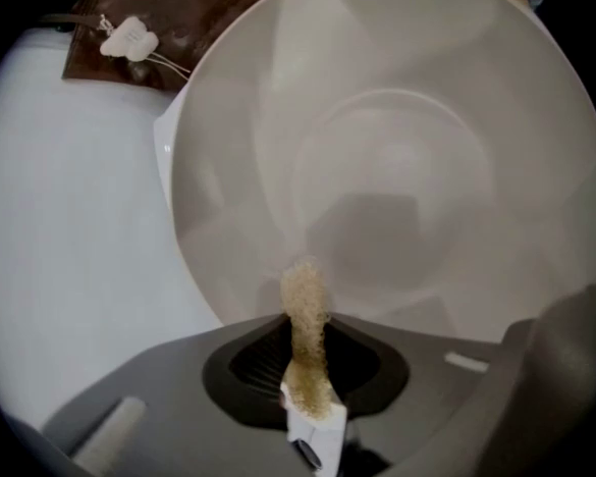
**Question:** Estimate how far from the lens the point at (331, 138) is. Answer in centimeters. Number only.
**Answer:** 11.5

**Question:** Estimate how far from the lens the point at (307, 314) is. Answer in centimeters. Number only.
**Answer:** 8.8

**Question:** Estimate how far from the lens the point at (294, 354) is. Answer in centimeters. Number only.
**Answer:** 8.9

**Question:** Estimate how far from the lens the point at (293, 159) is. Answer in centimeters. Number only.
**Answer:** 12.6

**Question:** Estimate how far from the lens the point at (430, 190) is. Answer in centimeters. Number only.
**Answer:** 10.2

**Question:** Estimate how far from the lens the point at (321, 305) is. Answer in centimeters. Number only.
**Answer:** 9.3

